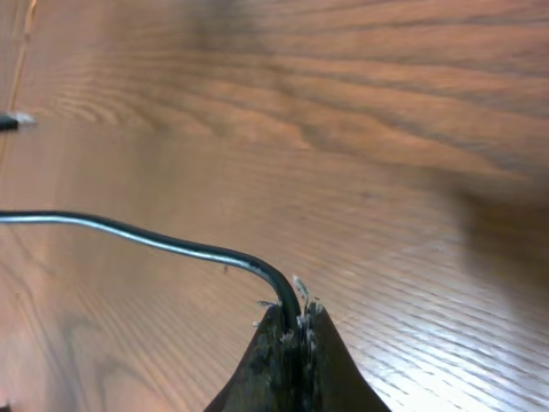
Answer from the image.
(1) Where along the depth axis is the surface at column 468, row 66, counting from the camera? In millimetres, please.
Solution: 141 millimetres
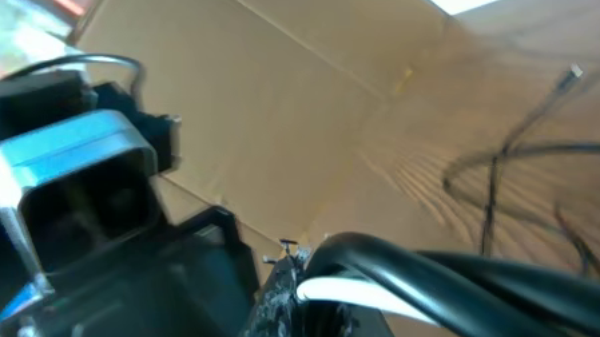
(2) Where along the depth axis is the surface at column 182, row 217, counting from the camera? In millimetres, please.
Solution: 921 millimetres
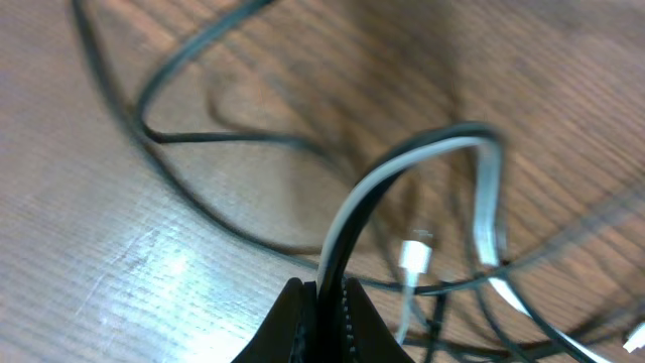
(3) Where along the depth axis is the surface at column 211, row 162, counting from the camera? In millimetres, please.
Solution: 182 millimetres
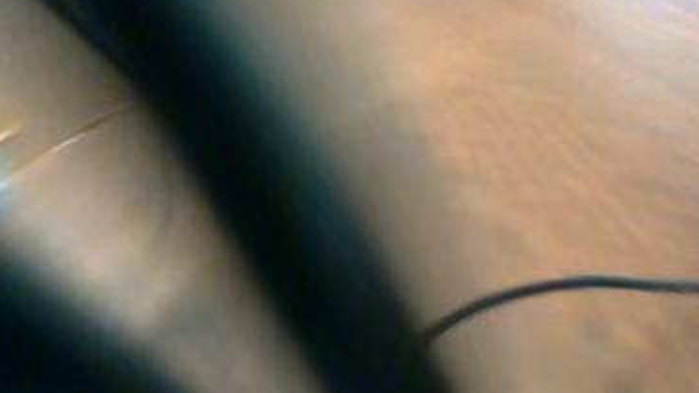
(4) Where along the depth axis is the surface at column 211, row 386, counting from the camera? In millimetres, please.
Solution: 372 millimetres
